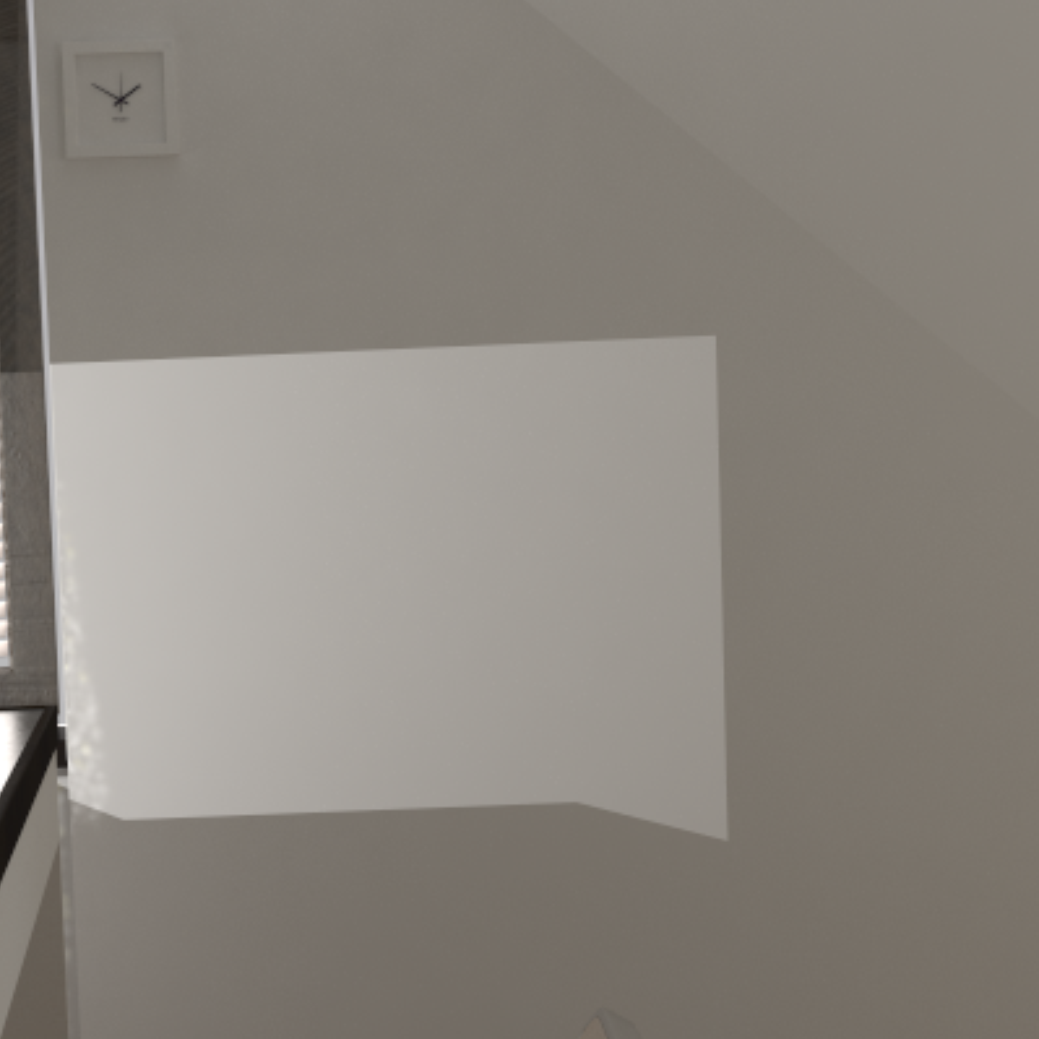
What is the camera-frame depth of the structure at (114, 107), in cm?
370.9
